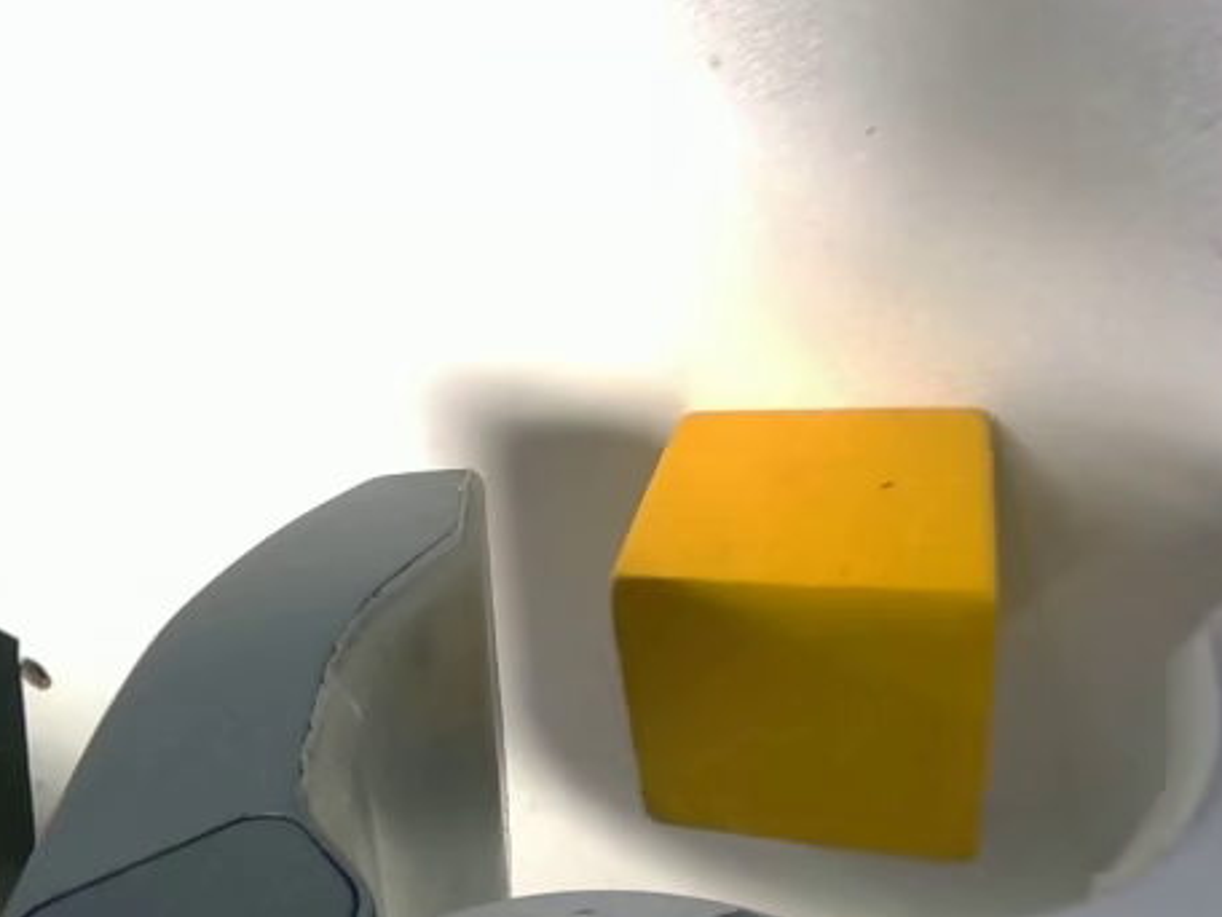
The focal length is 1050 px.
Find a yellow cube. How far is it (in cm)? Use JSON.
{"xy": [818, 623], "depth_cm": 10.8}
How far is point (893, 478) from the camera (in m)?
0.121
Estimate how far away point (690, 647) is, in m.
0.114
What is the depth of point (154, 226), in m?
0.160
